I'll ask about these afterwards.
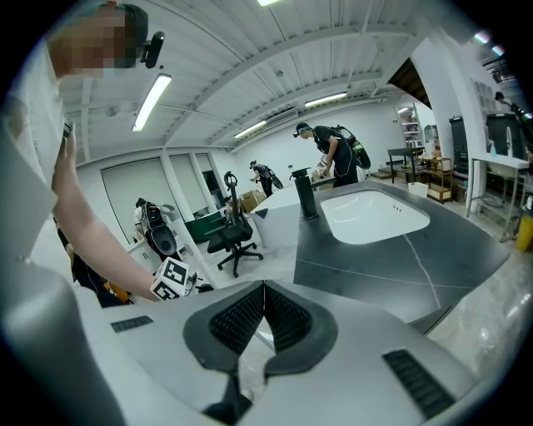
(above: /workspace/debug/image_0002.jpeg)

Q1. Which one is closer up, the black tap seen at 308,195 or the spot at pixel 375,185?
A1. the black tap seen at 308,195

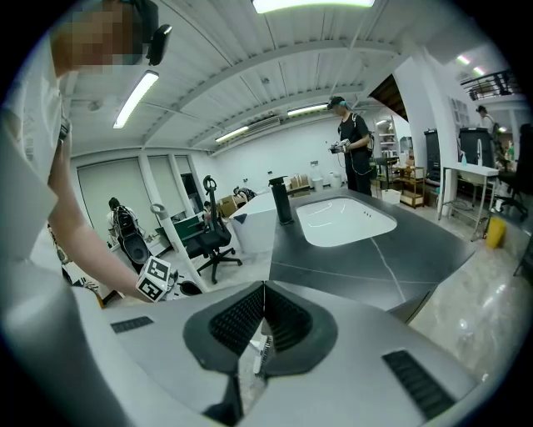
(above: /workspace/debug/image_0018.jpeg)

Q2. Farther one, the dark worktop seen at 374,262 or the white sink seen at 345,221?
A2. the white sink

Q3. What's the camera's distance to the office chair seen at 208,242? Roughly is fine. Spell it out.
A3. one hundred twenty-eight centimetres

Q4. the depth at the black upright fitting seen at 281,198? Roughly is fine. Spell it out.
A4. forty-six centimetres

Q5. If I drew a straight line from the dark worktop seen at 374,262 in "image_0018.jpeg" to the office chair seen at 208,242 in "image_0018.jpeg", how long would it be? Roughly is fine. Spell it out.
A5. one hundred thirty-nine centimetres

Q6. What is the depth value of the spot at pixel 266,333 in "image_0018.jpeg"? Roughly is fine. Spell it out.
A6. fifteen centimetres

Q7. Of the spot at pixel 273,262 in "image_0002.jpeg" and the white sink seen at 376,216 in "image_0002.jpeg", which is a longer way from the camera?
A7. the spot at pixel 273,262 in "image_0002.jpeg"

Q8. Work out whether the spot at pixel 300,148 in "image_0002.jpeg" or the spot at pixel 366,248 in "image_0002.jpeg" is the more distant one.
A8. the spot at pixel 300,148 in "image_0002.jpeg"

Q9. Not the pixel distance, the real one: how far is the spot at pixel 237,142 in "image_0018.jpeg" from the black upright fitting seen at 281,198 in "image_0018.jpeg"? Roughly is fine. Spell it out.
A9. four hundred sixty centimetres

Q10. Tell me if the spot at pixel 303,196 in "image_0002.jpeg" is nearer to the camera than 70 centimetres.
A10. yes

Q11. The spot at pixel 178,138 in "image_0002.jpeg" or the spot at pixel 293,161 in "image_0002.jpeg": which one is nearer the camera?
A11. the spot at pixel 178,138 in "image_0002.jpeg"

